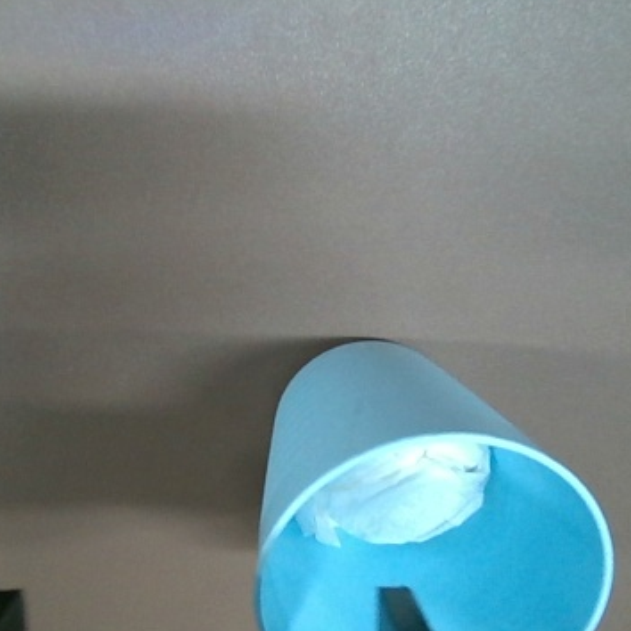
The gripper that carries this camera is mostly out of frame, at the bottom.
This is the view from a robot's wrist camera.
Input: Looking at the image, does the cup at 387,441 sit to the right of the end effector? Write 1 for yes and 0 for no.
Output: 1
